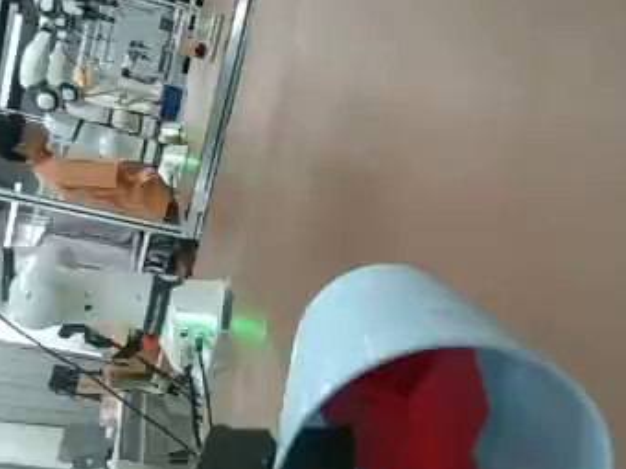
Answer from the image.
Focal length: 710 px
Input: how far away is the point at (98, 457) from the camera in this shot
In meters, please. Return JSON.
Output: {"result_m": 4.918}
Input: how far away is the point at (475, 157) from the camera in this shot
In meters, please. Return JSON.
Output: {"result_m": 0.512}
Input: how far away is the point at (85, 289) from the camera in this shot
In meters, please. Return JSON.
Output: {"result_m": 1.293}
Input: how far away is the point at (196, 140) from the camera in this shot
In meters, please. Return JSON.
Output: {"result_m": 3.095}
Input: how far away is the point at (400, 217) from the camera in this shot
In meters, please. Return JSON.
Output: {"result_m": 0.628}
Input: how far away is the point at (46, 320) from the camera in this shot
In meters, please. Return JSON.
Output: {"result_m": 1.270}
